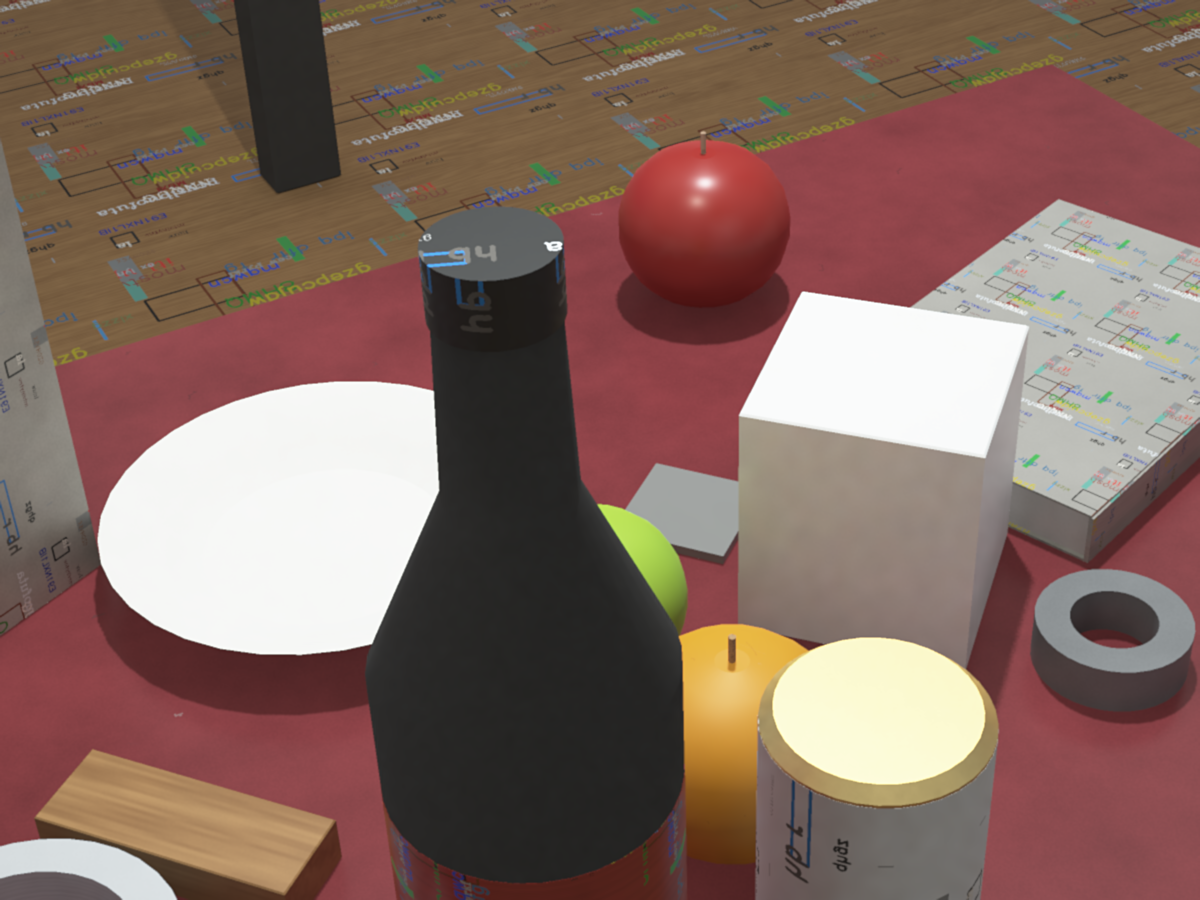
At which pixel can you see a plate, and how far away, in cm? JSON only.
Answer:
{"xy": [277, 517], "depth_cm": 82.6}

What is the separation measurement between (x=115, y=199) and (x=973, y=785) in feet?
7.424

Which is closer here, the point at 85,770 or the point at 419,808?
the point at 419,808

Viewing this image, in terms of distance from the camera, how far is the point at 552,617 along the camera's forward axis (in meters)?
0.443

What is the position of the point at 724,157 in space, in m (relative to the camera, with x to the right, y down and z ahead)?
(0.057, -0.133, 0.917)

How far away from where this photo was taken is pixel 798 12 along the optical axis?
3.030 metres

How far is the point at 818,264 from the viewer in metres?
0.979

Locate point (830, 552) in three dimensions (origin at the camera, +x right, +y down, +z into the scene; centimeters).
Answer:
(8.4, 3.7, 73.0)

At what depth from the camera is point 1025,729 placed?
717 mm

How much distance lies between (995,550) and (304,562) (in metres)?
0.271

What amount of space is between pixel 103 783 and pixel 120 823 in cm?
2.1

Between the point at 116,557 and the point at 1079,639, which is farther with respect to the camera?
the point at 116,557

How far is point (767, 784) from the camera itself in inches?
21.89

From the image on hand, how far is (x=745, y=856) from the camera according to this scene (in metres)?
0.643

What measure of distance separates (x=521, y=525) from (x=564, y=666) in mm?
34

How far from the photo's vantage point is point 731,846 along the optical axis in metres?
0.638

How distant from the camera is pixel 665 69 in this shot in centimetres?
288.9

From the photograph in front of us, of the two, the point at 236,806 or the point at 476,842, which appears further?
the point at 236,806

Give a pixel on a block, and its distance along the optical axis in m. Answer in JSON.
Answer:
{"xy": [194, 831], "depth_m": 0.667}
